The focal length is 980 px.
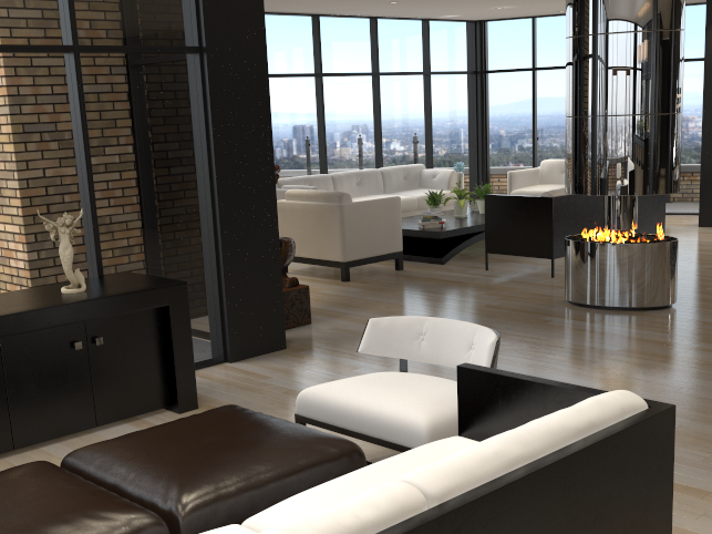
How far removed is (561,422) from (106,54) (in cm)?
419

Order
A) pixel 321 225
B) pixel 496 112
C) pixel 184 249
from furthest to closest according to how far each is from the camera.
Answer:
1. pixel 496 112
2. pixel 321 225
3. pixel 184 249

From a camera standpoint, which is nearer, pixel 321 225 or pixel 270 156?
pixel 270 156

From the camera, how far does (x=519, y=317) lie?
7529mm

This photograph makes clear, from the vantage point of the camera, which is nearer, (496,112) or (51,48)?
(51,48)

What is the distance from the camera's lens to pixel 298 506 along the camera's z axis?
111 inches

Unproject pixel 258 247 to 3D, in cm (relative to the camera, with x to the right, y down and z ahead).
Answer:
(-66, -13, 663)

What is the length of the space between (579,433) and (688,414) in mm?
2720

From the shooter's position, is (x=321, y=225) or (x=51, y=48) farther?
(x=321, y=225)

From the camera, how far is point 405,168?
12937 millimetres

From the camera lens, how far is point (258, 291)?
21.9ft

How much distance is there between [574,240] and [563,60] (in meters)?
6.66

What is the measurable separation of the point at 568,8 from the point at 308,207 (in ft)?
10.6

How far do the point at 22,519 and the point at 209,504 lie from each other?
57 cm

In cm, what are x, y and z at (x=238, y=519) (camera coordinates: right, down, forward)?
(-39, 83, 318)

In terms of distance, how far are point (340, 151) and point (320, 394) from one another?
28.1 ft

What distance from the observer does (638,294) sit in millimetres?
7512

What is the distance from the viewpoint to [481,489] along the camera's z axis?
2.28 meters

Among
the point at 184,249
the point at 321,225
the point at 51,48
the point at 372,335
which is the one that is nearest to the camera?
the point at 372,335

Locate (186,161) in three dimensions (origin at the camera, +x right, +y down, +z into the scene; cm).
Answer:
(-108, -67, 630)

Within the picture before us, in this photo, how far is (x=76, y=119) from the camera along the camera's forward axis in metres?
5.76

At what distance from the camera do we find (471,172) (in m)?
14.4

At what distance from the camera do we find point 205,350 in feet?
21.4
